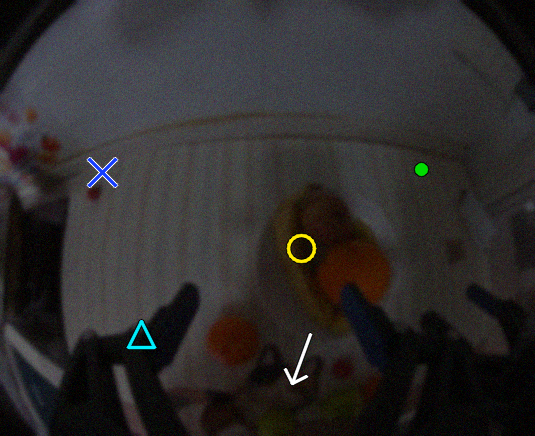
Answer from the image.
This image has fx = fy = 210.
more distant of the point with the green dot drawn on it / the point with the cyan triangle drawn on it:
the point with the green dot drawn on it
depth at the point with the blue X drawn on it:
0.308 meters
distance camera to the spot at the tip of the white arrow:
0.231 meters
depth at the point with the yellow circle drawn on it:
0.235 meters
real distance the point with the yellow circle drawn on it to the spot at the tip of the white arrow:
0.199 meters
